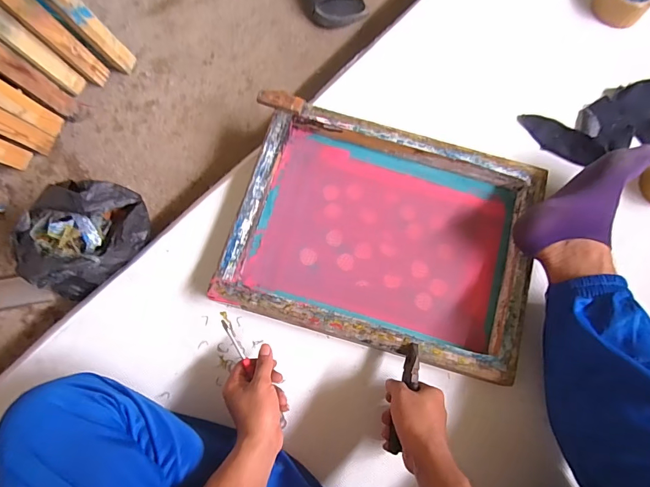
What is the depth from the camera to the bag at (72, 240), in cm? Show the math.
Opposite edges: (11, 238), (149, 238)
Physical span across the view ≈ 21.2 cm
Apparent span = 149 − 11 = 138 px
Focal length ≈ 400 px
Distance from the camera = focal length × physical span ÷ apparent span = 400 × 21.2 ÷ 138 = 61.4 cm
